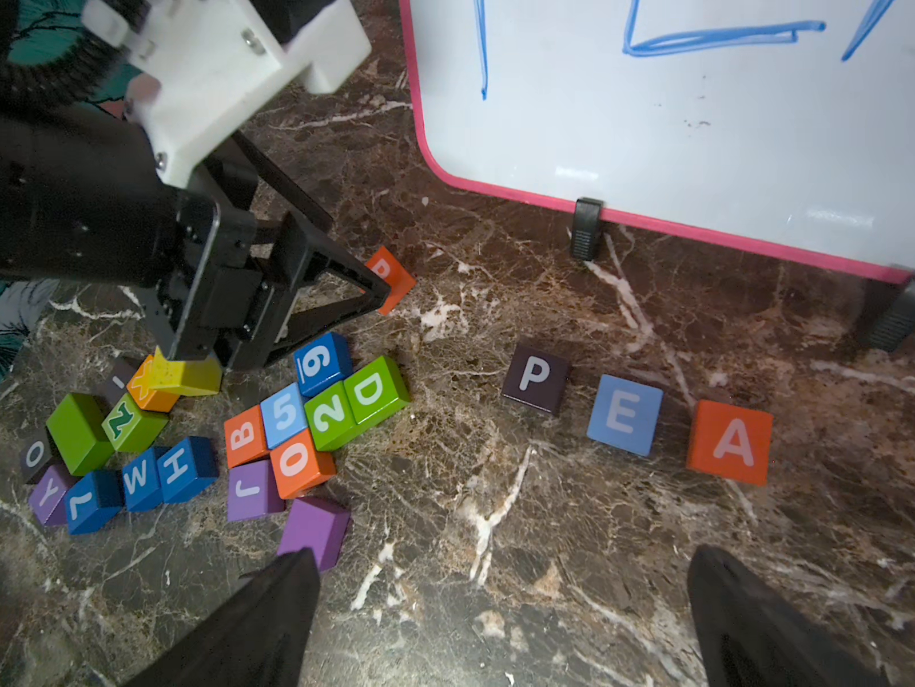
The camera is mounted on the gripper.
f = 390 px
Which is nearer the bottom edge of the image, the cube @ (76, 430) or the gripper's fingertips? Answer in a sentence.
The gripper's fingertips are nearer the bottom of the image than the cube @ (76, 430).
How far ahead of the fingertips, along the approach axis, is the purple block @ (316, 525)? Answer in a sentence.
The axial distance from the jaws to the purple block @ (316, 525) is 9.0 cm.
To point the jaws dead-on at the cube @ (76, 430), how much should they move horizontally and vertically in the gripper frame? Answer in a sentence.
The alignment correction needed for the cube @ (76, 430) in gripper coordinates is 31.8 cm left and 9.0 cm down.
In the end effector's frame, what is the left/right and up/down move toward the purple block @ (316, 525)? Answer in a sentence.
The in-plane displacement from the gripper axis to the purple block @ (316, 525) amounts to 10.2 cm left and 9.0 cm down.
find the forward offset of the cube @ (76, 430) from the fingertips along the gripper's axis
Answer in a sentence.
Along where the gripper points, the separation between its tips and the cube @ (76, 430) is 16.9 cm.
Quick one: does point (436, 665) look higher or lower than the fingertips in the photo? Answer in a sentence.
In the photo, point (436, 665) appears lower than the fingertips.
